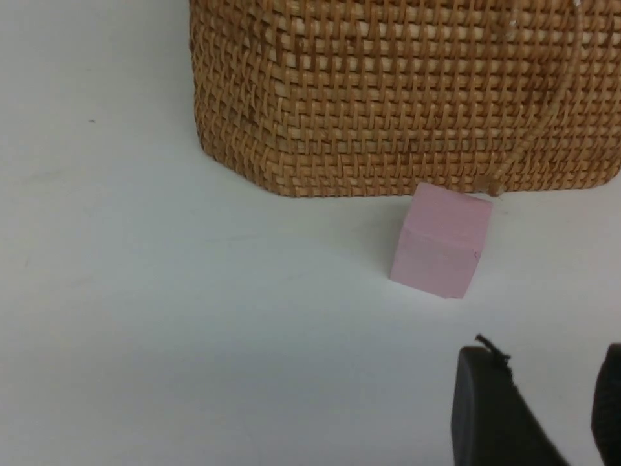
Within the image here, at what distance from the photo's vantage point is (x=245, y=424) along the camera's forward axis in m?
0.215

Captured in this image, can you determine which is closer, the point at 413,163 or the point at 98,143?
the point at 413,163

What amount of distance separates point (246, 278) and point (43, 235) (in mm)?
96

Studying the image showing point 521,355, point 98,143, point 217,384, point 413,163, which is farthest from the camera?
point 98,143

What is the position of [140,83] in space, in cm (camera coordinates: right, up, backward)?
(-10.6, 9.3, -36.8)

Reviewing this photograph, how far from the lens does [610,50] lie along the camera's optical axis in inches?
10.41

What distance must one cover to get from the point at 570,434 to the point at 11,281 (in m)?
0.236

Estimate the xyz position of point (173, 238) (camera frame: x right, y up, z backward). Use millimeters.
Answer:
(-65, -3, -278)

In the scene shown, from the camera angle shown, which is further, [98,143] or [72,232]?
[98,143]

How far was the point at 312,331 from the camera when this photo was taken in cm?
24.6

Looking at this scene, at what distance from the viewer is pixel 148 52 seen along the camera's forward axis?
1.297 feet

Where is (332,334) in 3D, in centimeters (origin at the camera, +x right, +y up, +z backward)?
(0.9, -4.3, -24.6)

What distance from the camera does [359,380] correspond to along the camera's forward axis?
23.2cm

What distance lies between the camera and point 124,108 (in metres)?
0.348

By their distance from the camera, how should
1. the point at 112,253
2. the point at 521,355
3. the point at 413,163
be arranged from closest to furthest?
the point at 521,355, the point at 112,253, the point at 413,163

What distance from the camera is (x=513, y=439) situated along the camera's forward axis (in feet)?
0.264

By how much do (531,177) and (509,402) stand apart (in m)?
0.249

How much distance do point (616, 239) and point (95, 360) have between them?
0.845 ft

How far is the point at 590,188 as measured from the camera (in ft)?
1.082

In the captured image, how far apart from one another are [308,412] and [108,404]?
2.89 inches

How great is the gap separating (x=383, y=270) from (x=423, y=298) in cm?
2.3

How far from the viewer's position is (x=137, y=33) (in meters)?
0.411
